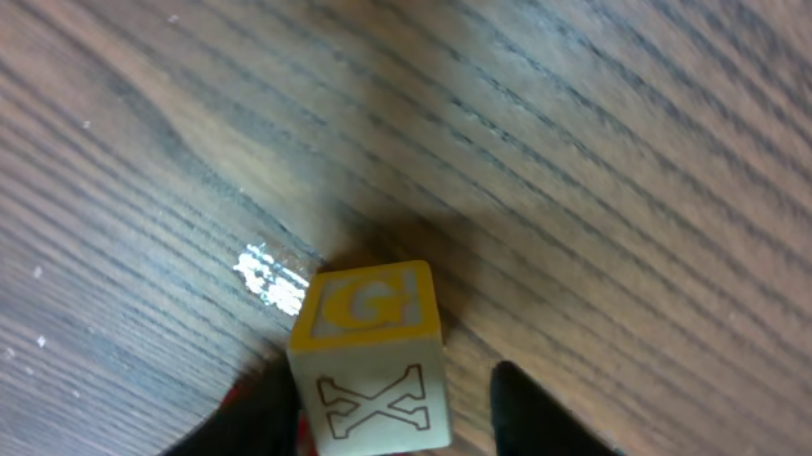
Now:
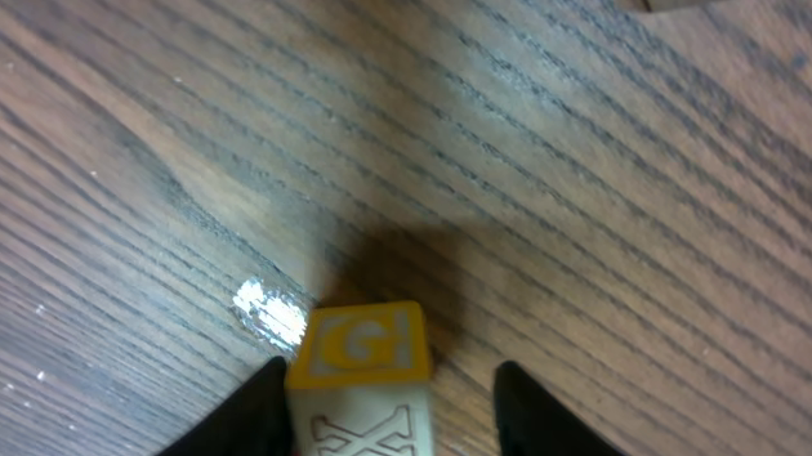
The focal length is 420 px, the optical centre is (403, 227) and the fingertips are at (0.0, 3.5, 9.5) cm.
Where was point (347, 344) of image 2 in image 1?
[352, 304]
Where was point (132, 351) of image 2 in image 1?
[134, 315]
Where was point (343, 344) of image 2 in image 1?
[348, 304]
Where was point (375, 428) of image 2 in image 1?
[386, 389]
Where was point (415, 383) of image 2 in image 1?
[426, 341]
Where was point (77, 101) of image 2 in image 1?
[63, 43]
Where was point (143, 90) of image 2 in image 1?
[135, 31]
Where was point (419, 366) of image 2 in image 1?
[430, 324]
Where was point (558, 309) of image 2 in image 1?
[580, 273]
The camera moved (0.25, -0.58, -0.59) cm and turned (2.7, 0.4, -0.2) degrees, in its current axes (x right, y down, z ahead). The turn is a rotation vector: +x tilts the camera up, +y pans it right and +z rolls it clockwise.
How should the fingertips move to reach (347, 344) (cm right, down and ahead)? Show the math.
In image 1: (352, 304)
Lens distortion: small
Corrected for the turn = (352, 304) rotated by (-2.7, -0.4, 0.2) degrees = (348, 325)
Disparity in y = 325 - 344 = -19 px
Pixels from centre = 325 - 227 = 98 px
Depth = (focal length · move down - pixels from centre · move ahead) / disparity = (420 · (-0.58) - 98 · (-0.59)) / (-19) = (-243.6 - (-57.82)) / (-19) = -185.78 / (-19) = 9.8 cm
Right of the camera = (x - centre x) · depth / focal length = (347 - 403) · 9.8 / 420 = -1.3 cm
Down from the camera = (y - centre y) · depth / focal length = (344 - 227) · 9.8 / 420 = 2.7 cm
Offset = (right, down, depth) - fingertips = (-1.3, 2.7, 9.8) - (0.0, 3.5, 9.5) = (-1.3, -0.8, 0.3) cm
Between the fingers? maybe
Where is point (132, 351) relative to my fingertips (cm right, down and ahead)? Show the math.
In image 1: (134, 315)
Lens distortion: small
Corrected for the turn = (134, 315) rotated by (-2.7, -0.4, 0.2) degrees = (126, 335)
Disparity in y = 335 - 351 = -16 px
Pixels from centre = 335 - 227 = 108 px
Depth = (focal length · move down - pixels from centre · move ahead) / disparity = (420 · (-0.58) - 108 · (-0.59)) / (-16) = (-243.6 - (-63.72)) / (-16) = -179.88 / (-16) = 11.2 cm
Right of the camera = (x - centre x) · depth / focal length = (132 - 403) · 11.2 / 420 = -7.2 cm
Down from the camera = (y - centre y) · depth / focal length = (351 - 227) · 11.2 / 420 = 3.3 cm
Offset = (right, down, depth) - fingertips = (-7.2, 3.3, 11.2) - (0.0, 3.5, 9.5) = (-7.2, -0.2, 1.7) cm
Between the fingers? no
